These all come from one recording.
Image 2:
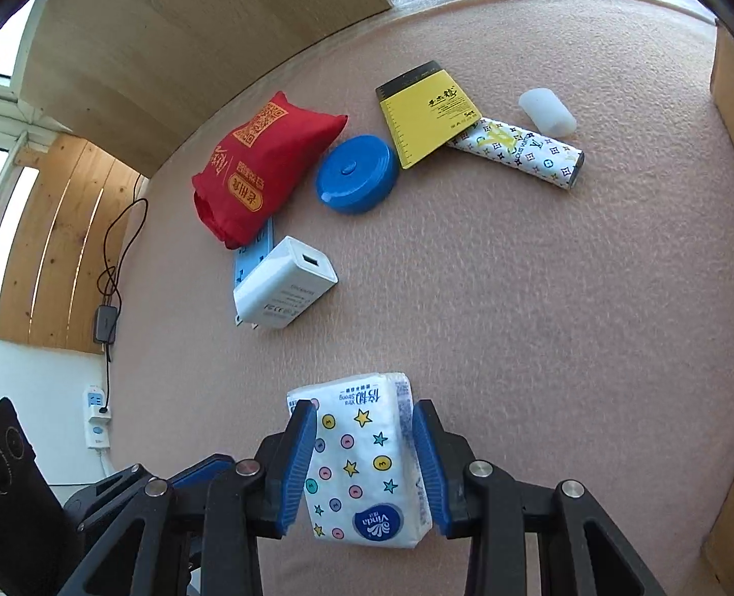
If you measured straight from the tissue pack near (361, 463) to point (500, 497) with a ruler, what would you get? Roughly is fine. Measured in 3D, the distance from the tissue pack near (361, 463) to point (500, 497) is 0.06 meters.
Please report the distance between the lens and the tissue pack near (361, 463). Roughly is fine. From where the picture was taken, the tissue pack near (361, 463) is about 0.11 meters away.
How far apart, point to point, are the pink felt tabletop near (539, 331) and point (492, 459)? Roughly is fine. The pink felt tabletop near (539, 331) and point (492, 459) sit about 0.06 meters from each other.
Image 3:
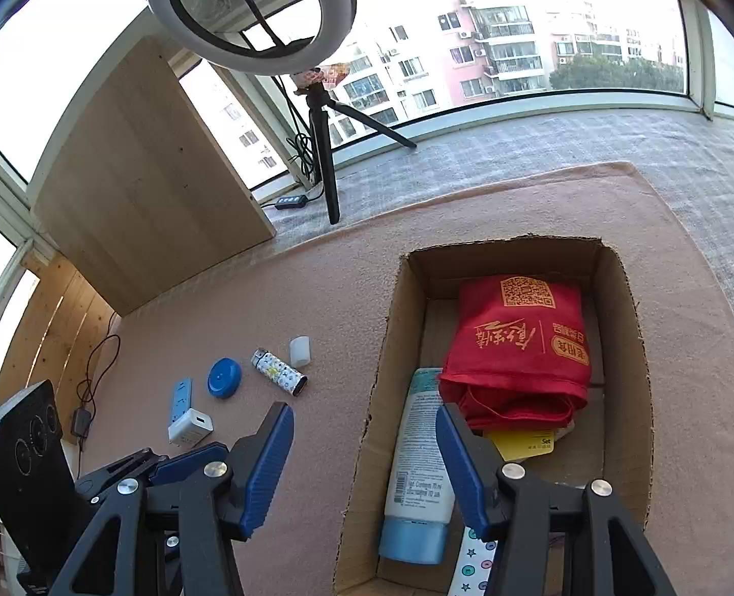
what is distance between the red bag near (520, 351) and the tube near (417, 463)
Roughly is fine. A string stretched from the red bag near (520, 351) to the tube near (417, 463) would measure 0.10 meters.
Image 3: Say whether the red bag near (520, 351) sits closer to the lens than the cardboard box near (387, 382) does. Yes
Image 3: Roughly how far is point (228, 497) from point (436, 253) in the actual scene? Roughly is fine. Measured point to point, point (228, 497) and point (436, 253) are 0.22 meters apart.
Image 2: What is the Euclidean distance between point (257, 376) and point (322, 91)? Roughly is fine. The distance of point (257, 376) from point (322, 91) is about 0.24 meters.
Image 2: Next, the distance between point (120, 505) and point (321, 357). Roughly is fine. As the crow flies, point (120, 505) to point (321, 357) is 0.15 meters.
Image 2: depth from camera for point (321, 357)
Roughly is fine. Measured from the camera, point (321, 357) is 0.17 meters away.
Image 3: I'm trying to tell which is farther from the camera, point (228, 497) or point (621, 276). Between point (228, 497) and point (621, 276), the object deeper in the scene is point (621, 276).
